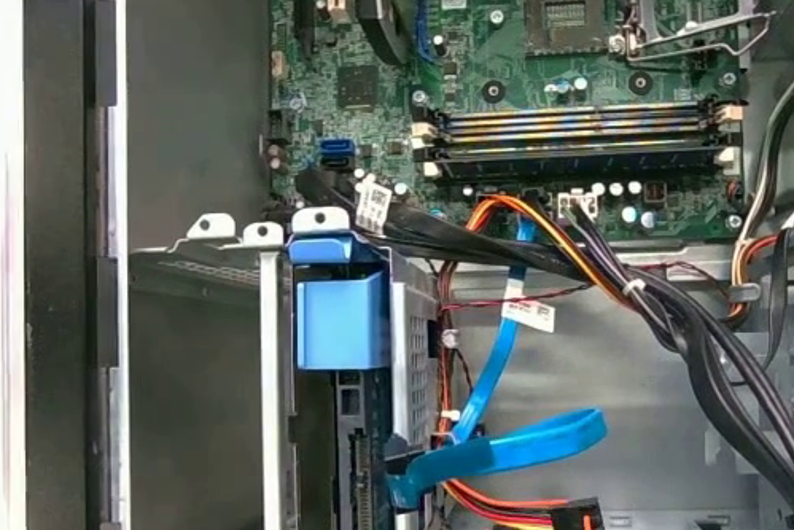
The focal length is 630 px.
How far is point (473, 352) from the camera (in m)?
0.337
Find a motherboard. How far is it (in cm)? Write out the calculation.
Pixel: (459, 72)
Edges: (272, 91), (739, 91)
Apparent size = 739 - 272 = 467 px
True size ~ 24.1 cm
Depth = focal length * true size / apparent size = 630 * 24.1 / 467 = 32.5 cm
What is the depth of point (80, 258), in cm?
17.6
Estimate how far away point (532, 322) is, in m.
0.277
